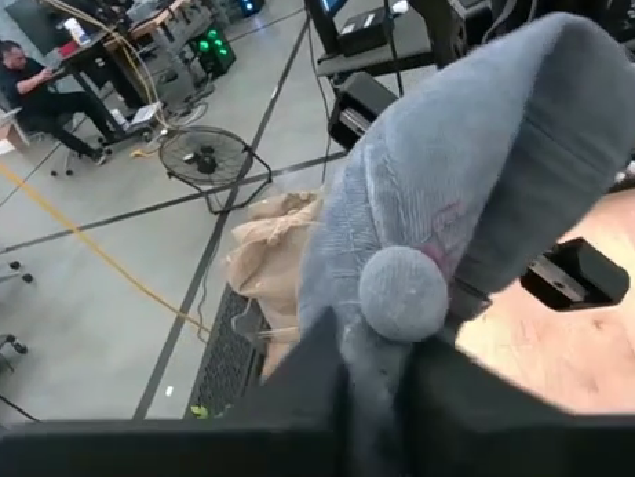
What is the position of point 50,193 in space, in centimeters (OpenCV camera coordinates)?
(-285.1, -47.8, 471.3)

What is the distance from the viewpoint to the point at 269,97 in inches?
161.72

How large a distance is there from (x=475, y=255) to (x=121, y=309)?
2777mm

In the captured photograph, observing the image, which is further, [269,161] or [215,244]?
[269,161]

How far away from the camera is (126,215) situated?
3.556 m

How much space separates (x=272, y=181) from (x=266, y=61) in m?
2.488

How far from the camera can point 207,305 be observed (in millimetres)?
2310

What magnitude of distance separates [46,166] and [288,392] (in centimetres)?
613.0

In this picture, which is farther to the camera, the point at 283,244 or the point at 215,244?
the point at 215,244

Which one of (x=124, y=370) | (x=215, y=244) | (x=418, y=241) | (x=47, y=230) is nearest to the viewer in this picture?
(x=418, y=241)

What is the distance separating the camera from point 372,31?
3.444 ft

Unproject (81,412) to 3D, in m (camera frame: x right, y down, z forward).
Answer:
(-1.131, 0.837, 2.112)

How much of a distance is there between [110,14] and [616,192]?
16.408 ft

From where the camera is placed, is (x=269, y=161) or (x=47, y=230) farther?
(x=47, y=230)

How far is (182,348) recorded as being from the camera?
2.143 m

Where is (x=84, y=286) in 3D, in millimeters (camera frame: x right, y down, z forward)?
(-1587, 324, 3016)

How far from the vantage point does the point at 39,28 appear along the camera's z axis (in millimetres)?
4111

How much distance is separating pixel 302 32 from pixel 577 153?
552.2 cm

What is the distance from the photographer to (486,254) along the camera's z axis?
0.159 m

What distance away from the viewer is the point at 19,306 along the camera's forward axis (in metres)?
3.168

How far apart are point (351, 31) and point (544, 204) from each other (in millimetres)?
1035

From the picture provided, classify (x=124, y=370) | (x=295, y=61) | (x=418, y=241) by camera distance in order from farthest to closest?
(x=295, y=61)
(x=124, y=370)
(x=418, y=241)

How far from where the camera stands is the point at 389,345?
8.2 cm
